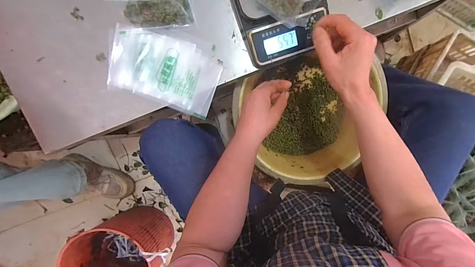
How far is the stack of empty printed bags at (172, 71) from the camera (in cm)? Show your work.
Edges: (112, 47), (218, 83)
Actual size ≈ 20.4 cm
Size in the image = √((218 − 112)² + (83 − 47)²) = 112 px
Focal length ≈ 240 px
Distance from the camera = focal length × actual size ÷ size in the image = 240 × 20.4 ÷ 112 = 43.7 cm
